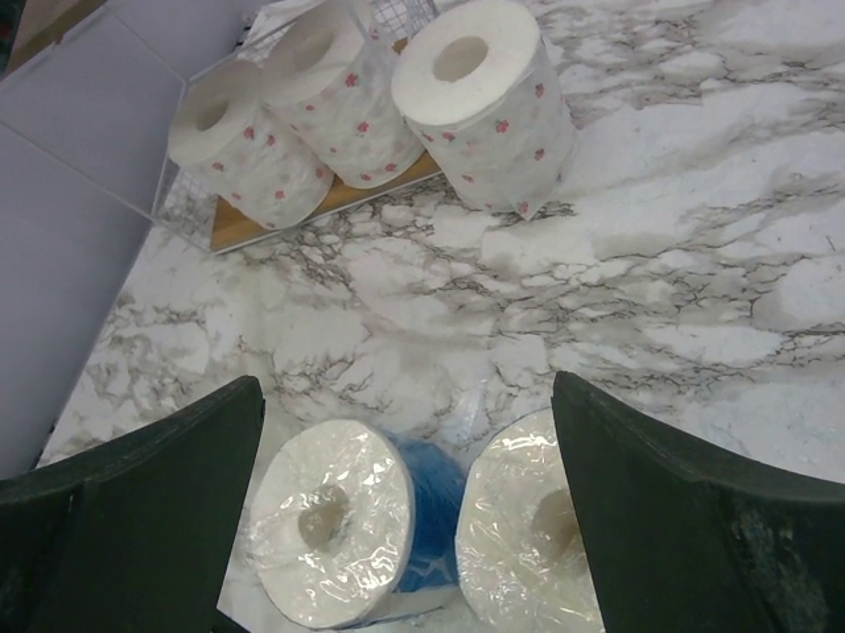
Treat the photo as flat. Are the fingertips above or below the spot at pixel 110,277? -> In the photo, the fingertips are below the spot at pixel 110,277.
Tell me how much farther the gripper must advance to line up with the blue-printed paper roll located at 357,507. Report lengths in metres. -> Projected onto the approach axis, the distance from the fingertips to the blue-printed paper roll located at 357,507 comes to 0.021 metres.
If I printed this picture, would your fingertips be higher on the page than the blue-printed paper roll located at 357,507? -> Yes.
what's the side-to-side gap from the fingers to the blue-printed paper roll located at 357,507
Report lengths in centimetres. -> The left/right gap between the gripper fingers and the blue-printed paper roll located at 357,507 measures 3.1 centimetres left.
